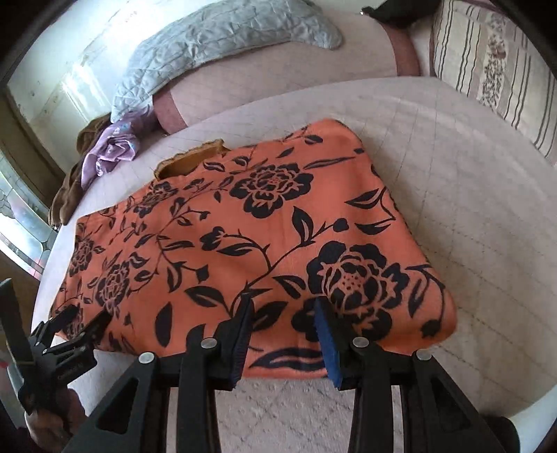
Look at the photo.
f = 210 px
In camera coordinates, the spot at 216,303 has a depth of 12.4 centimeters.
Measured from the camera, the spot at 442,295 is 8.9 centimeters away.
The camera is separated from the spot at 244,61 by 33.8 centimeters.
Between the spot at 419,143 and the spot at 240,119, the more distant from the lens is the spot at 240,119.
The camera is separated from the spot at 390,186 by 17.2 centimeters.
The direct distance between the spot at 240,119 and the spot at 442,295 works out to 41.5 centimeters.
